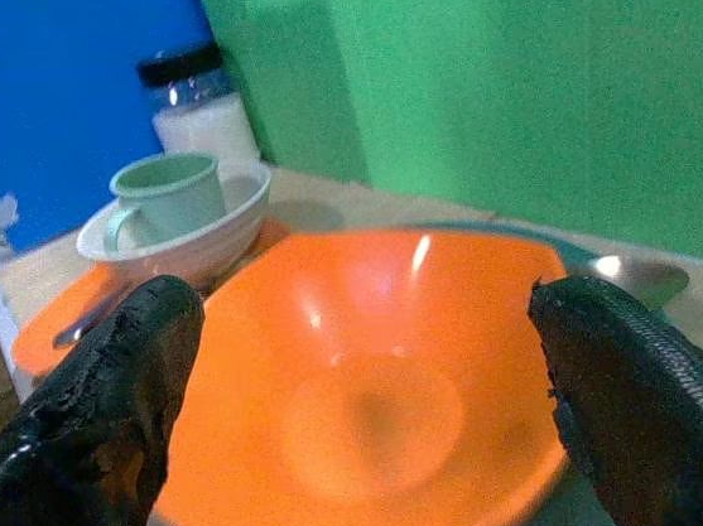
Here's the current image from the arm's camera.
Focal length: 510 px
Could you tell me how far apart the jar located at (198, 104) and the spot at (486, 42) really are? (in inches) 12.6 in
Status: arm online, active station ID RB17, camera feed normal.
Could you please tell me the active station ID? RB17
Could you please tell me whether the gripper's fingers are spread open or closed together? The gripper's fingers are spread open.
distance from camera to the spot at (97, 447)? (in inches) 2.4 in
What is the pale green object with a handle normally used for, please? Drinking beverages
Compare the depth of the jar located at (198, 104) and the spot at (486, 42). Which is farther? The jar located at (198, 104)
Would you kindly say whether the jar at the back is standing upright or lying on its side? The jar is standing upright.
